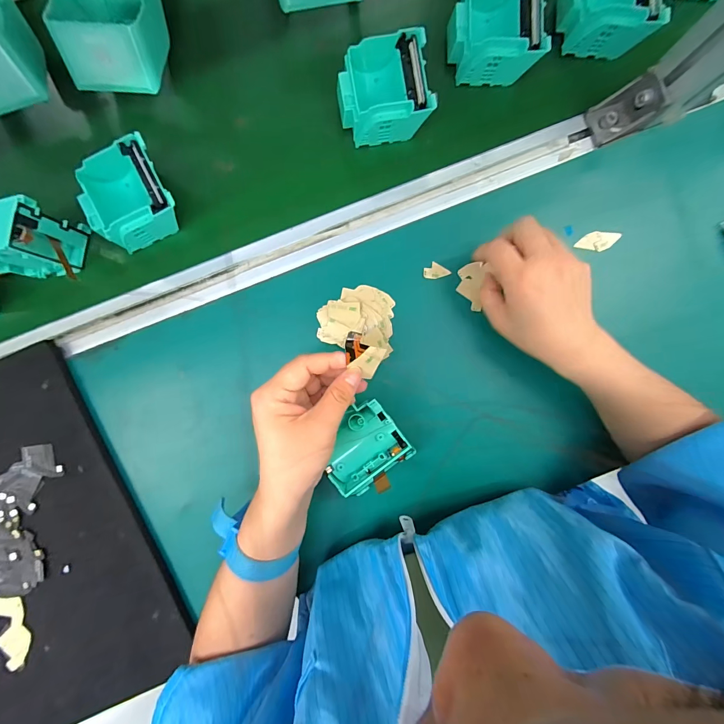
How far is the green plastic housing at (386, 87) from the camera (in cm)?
32.1
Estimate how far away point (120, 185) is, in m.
0.292
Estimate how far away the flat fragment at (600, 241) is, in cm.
33.7
